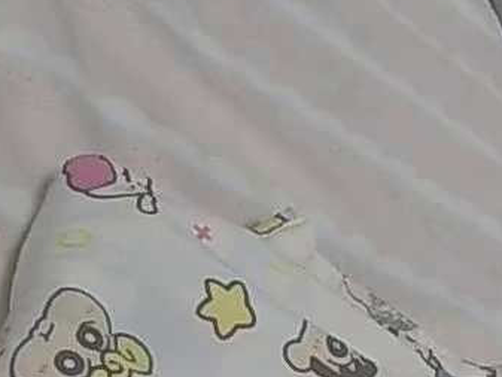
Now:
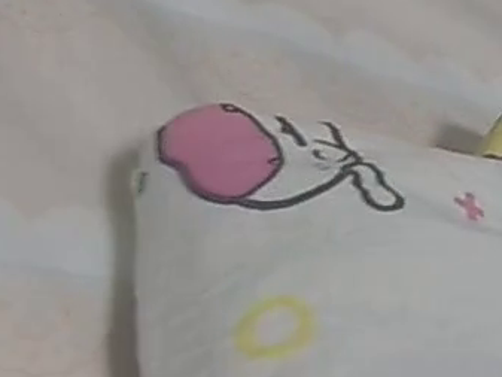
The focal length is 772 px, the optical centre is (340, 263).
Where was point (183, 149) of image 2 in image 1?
[72, 169]
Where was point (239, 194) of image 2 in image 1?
[85, 189]
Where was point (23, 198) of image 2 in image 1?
out of view
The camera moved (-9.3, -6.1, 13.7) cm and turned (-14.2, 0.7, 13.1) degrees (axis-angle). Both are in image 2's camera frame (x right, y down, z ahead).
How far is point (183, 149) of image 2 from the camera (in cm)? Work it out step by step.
Match in image 1: (72, 169)
Lens distortion: too large to triangulate
Depth by eye ~ 13.9 cm
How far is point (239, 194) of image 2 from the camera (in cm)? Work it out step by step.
Match in image 1: (85, 189)
Lens distortion: too large to triangulate
Depth by eye ~ 13.1 cm
